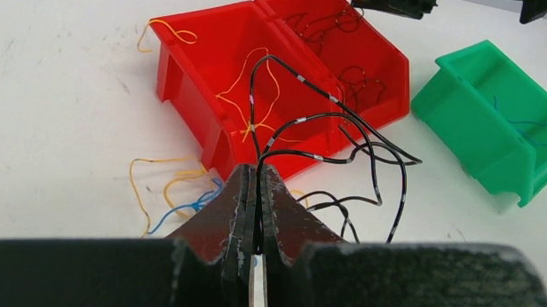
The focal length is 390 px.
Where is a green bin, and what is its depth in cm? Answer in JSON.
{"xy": [495, 117], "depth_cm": 40.8}
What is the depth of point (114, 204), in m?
0.32
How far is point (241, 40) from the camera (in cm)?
42.5
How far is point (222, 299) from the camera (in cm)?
5.1
